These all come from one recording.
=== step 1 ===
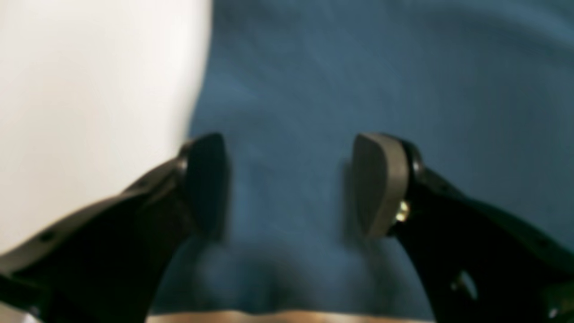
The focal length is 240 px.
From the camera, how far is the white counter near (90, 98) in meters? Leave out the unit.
0.127
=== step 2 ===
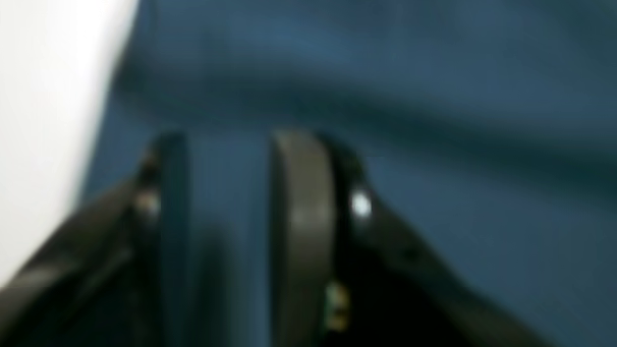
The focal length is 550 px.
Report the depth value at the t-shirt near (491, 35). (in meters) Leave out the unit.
0.198
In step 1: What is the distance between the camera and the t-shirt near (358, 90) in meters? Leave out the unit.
0.138
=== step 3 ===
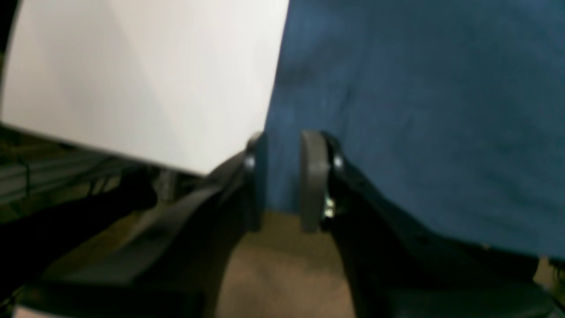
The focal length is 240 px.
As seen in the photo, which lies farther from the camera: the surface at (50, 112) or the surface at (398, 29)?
surface at (50, 112)
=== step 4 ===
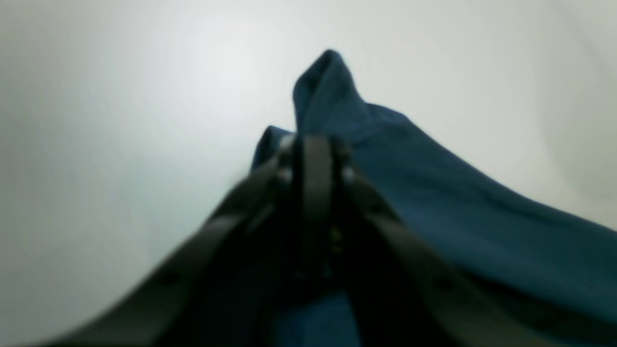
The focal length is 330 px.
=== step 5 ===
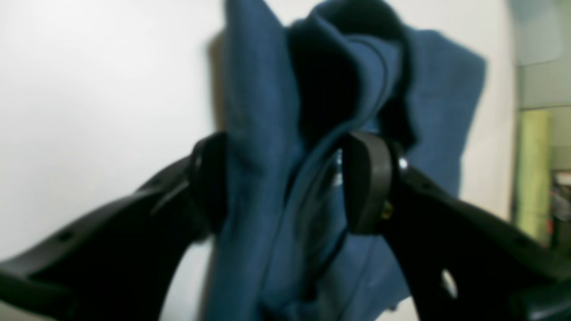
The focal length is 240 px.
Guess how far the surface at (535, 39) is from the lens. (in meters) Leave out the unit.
0.473
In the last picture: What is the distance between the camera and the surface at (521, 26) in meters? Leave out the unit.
0.473
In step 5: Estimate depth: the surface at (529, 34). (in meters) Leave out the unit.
0.474
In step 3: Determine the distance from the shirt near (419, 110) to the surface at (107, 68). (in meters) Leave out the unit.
0.219
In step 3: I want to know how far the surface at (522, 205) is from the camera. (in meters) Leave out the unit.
0.151
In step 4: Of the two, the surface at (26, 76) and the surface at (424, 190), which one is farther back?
surface at (424, 190)
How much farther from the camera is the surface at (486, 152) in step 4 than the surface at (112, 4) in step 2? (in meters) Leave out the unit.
0.069
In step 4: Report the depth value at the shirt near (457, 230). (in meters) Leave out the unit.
0.189
